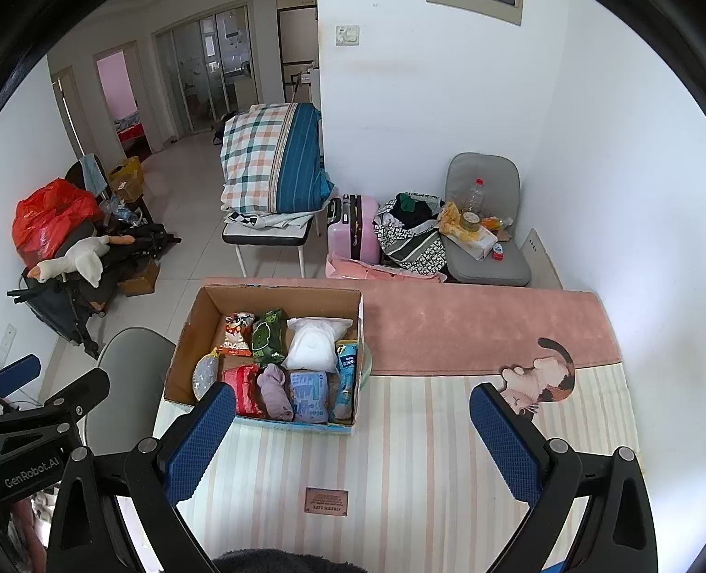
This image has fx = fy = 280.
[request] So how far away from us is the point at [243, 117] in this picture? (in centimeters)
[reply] about 120.5 centimetres
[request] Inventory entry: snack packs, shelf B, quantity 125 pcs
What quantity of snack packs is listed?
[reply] The listed quantity is 125 pcs.
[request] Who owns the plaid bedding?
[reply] Can't tell from the photo.
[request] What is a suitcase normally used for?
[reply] Carrying belongings when travelling.
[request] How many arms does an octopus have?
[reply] An octopus has eight arms.
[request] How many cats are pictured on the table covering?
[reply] There is one cat pictured on it.
